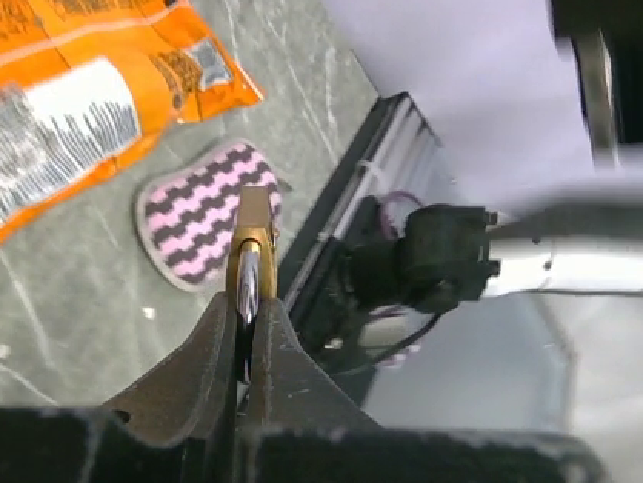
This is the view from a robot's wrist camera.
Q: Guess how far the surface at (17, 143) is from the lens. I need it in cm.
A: around 34.3 cm
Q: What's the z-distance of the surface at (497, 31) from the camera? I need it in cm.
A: around 68.5 cm
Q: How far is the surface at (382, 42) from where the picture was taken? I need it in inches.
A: around 29.3 in
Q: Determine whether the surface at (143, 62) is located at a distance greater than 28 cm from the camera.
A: yep
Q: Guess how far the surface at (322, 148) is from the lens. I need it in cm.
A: around 62.6 cm
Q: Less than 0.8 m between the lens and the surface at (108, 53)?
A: yep
